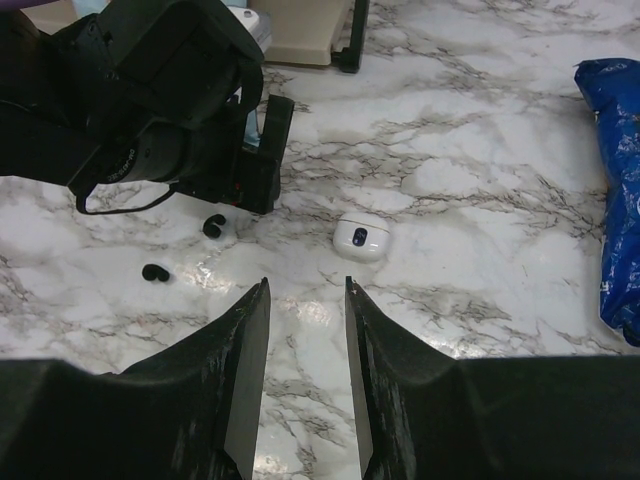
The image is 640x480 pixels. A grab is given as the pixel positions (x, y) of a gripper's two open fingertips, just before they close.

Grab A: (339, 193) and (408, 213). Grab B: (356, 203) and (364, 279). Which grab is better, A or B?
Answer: B

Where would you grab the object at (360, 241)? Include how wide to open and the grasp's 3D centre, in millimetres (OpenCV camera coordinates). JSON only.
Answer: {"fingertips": [[327, 229], [398, 249]], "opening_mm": 75, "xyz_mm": [40, -3, 393]}

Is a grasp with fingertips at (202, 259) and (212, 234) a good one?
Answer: No

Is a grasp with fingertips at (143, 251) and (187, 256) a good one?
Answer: No

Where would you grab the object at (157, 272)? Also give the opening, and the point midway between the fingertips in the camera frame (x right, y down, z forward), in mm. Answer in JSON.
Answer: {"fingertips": [[150, 290], [163, 259]], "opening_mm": 35, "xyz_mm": [-171, 34, 405]}

